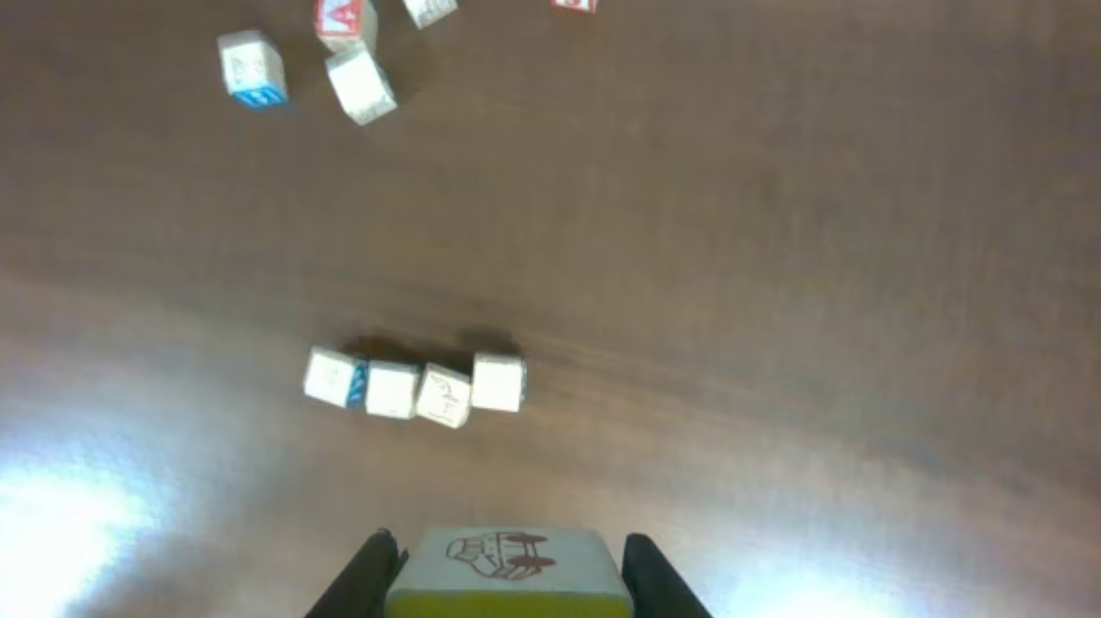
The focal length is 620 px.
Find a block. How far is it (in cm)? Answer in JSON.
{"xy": [254, 79], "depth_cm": 41.3}
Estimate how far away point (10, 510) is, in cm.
48.3
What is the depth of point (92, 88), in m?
0.46
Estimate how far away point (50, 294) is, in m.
0.47
